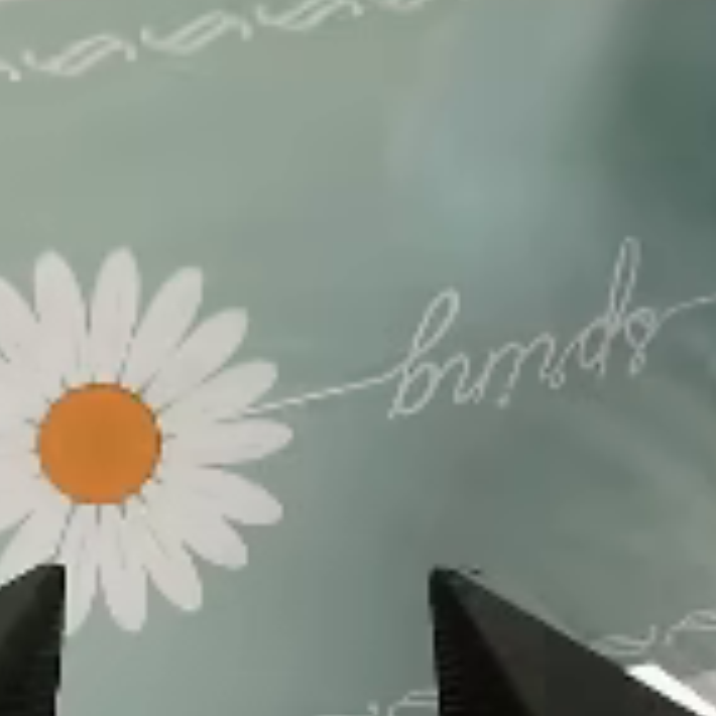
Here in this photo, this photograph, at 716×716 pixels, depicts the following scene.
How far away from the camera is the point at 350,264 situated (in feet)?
1.269

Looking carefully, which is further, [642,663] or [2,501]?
[642,663]

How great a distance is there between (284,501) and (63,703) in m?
0.097

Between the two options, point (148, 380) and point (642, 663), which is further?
point (642, 663)

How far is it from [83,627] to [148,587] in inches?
0.96

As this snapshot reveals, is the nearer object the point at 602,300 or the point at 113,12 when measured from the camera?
the point at 113,12

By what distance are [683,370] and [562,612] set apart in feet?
0.306

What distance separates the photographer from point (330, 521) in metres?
0.396

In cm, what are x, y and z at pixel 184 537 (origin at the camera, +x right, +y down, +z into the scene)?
(-5.6, 5.7, 38.3)

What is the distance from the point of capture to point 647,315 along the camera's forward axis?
0.419 m

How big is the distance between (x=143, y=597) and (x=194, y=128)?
14.8 centimetres

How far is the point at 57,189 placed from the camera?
0.358 metres

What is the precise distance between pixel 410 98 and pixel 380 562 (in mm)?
150

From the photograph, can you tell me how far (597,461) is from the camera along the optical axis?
1.382 feet

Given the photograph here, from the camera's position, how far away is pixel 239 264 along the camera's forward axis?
1.235ft

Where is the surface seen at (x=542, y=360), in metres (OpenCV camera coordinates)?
(0.061, 0.001, 0.410)

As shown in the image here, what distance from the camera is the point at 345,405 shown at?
15.44 inches

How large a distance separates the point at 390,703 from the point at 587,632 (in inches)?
2.93

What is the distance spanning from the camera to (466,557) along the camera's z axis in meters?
0.411

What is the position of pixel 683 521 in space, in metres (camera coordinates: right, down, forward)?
(0.114, 0.058, 0.434)

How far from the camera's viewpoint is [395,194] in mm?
388
